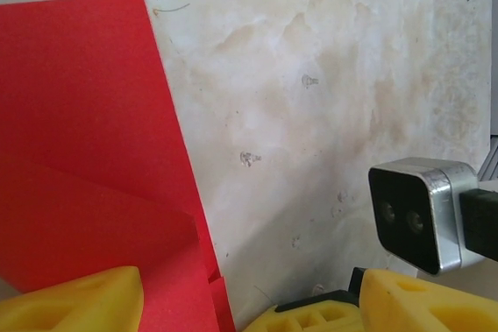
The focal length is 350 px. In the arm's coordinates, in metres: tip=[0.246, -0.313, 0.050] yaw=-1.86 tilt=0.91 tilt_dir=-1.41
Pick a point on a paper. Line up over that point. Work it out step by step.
Paper: at (73, 99)
Going straight down, the gripper lands at: (192, 260)
Offset right in the picture ≈ -0.032 m
Offset up in the picture ≈ 0.050 m
Picture right, in the arm's axes = (cos(yaw), sin(yaw)) = (cos(-1.86), sin(-1.86)) = (-0.285, -0.958)
Picture up, in the arm's axes = (-sin(yaw), cos(yaw)) = (0.958, -0.285)
Move = offset right * picture right + offset up * picture up = -0.032 * (-0.285, -0.958) + 0.050 * (0.958, -0.285) = (0.057, 0.016) m
Goal = tip + move = (0.246, -0.313) + (0.057, 0.016) = (0.303, -0.297) m
Distance to move = sqrt(0.057^2 + 0.016^2) = 0.059 m
Lined up before the move (within 0.02 m)? 0.059 >= 0.02, so no
